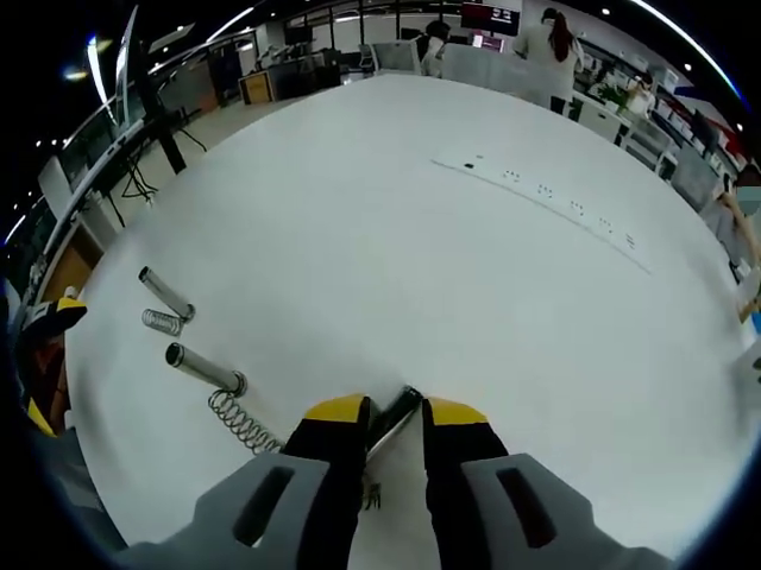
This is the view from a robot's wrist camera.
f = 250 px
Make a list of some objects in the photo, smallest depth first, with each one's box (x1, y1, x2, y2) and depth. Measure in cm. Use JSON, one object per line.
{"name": "silver metal tube", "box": [165, 343, 247, 397], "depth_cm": 8.3}
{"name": "metal spring", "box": [208, 390, 284, 456], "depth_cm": 11.2}

